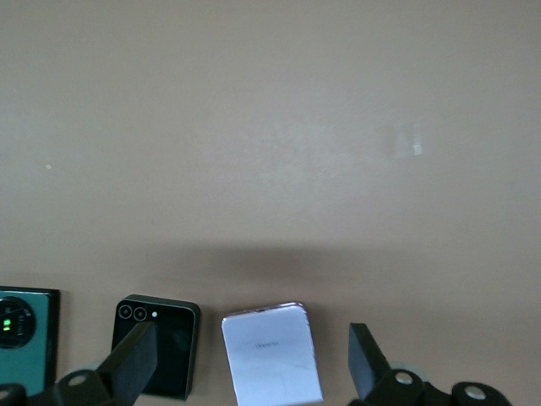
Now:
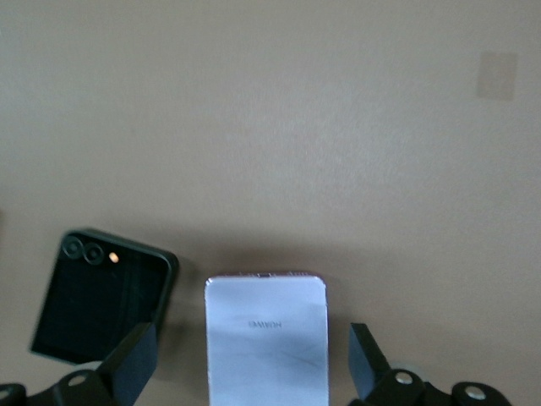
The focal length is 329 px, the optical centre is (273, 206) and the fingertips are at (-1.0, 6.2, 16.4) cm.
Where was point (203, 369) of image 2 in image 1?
[229, 382]
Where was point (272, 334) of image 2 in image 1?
[273, 351]
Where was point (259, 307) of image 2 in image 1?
[261, 333]
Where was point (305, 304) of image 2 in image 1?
[293, 327]
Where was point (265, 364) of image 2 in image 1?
[271, 372]
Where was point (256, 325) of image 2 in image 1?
[261, 346]
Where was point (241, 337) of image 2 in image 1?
[251, 356]
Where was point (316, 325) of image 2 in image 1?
[303, 340]
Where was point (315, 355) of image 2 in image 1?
[306, 361]
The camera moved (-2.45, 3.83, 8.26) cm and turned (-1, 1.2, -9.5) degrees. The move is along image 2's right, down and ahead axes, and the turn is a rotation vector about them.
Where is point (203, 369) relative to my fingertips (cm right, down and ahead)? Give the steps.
In image 1: (229, 382)
Lens distortion: small
With the camera's turn undone = (229, 382) rotated by (1, -1.2, 9.5) degrees = (195, 365)
Shift in x = 195 - 203 = -8 px, too small to triangulate
Estimated depth ≈ 21.7 cm
Right of the camera = (x - centre x) × depth / focal length = (203 - 273) × 21.7 / 329 = -4.6 cm
Down from the camera = (y - centre y) × depth / focal length = (369 - 206) × 21.7 / 329 = 10.8 cm
From the fingertips = (right, down, depth) - fingertips = (-4.6, 10.8, 21.7) - (-1.0, 6.2, 16.4) = (-3.6, 4.6, 5.3) cm
Would closing now pinch that exact spot? no
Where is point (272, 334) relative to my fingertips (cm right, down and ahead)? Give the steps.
In image 1: (273, 351)
Lens distortion: small
With the camera's turn undone = (273, 351) rotated by (1, -1.2, 9.5) degrees = (243, 342)
Shift in x = 243 - 272 = -29 px
Pixels from centre = 243 - 273 = -30 px
Depth = (focal length × move right - pixels from centre × move ahead) / shift = (329 × (-2.45) - (-30) × 8.26) / (-29) = (-806.05 - (-247.8)) / (-29) = -558.25 / (-29) = 19.2 cm
Right of the camera = (x - centre x) × depth / focal length = (272 - 273) × 19.2 / 329 = -0.1 cm
Down from the camera = (y - centre y) × depth / focal length = (334 - 206) × 19.2 / 329 = 7.5 cm
From the fingertips = (right, down, depth) - fingertips = (-0.1, 7.5, 19.2) - (-1.0, 6.2, 16.4) = (0.9, 1.3, 2.8) cm
Would closing now pinch that exact spot? no
